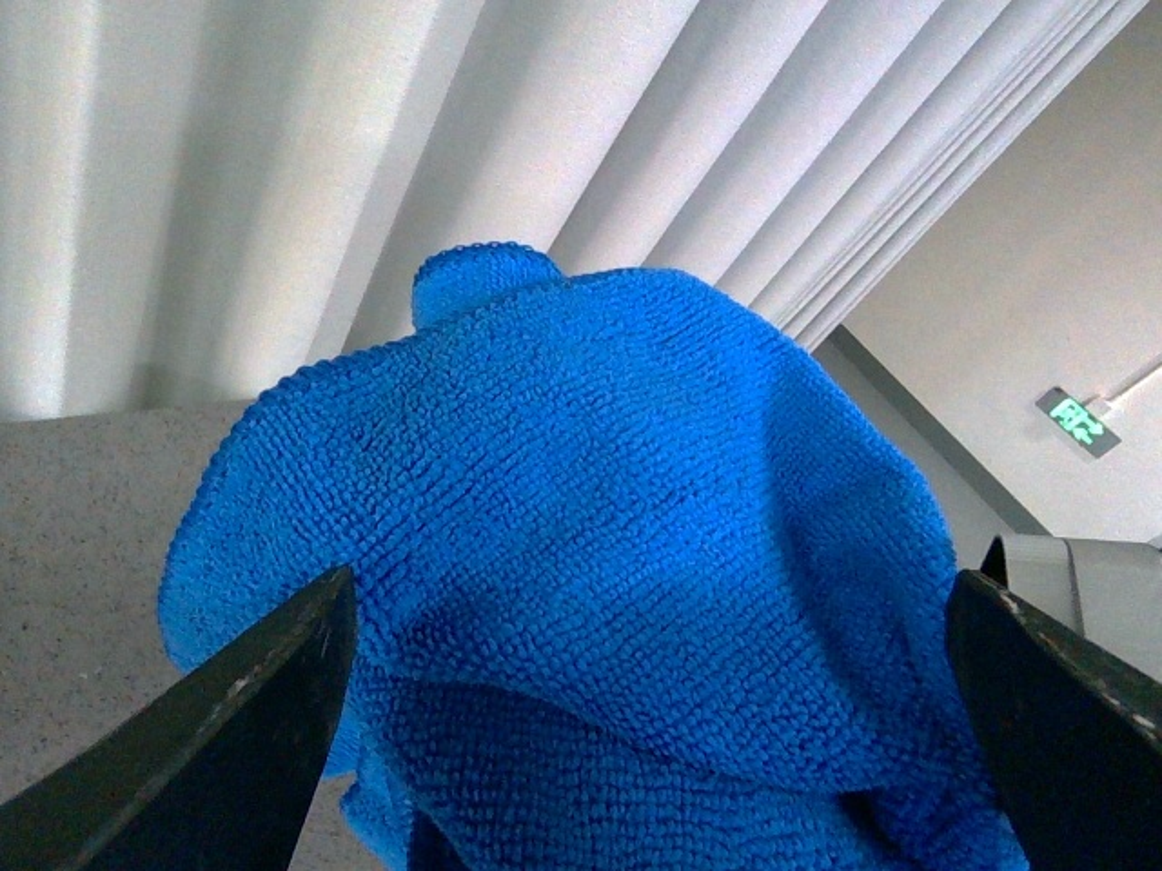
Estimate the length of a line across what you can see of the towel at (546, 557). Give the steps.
Actual size ~ 12.5 cm
Opposite edges: (169, 557), (954, 557)
Size in pixels = 954 - 169 = 785 px
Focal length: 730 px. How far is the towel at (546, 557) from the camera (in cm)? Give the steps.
Distance from the camera = focal length * actual size / size in pixels = 730 * 12.5 / 785 = 11.6 cm
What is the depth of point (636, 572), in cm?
11.3
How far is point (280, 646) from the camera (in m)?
0.081
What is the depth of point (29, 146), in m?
0.355
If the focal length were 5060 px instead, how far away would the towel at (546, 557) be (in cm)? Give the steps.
Distance from the camera = focal length * actual size / size in pixels = 5060 * 12.5 / 785 = 80.6 cm
